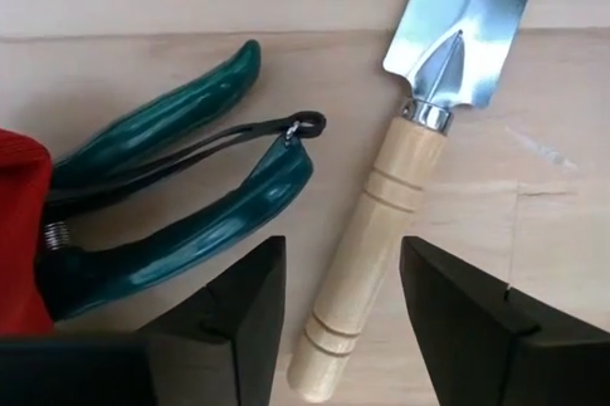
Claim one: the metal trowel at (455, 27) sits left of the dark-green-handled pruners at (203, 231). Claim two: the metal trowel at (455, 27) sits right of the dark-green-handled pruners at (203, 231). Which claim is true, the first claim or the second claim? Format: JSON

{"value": "the second claim"}

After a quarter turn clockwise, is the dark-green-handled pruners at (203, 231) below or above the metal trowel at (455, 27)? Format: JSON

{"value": "above"}

